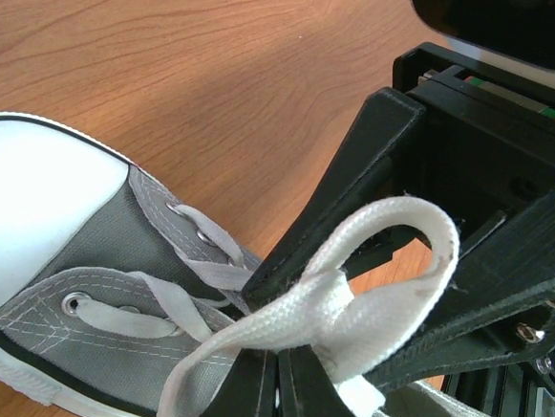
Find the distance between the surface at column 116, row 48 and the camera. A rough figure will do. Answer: 8 in
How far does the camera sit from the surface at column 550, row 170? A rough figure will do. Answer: 3 in
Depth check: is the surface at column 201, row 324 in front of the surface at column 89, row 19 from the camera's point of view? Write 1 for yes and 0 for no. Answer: 1
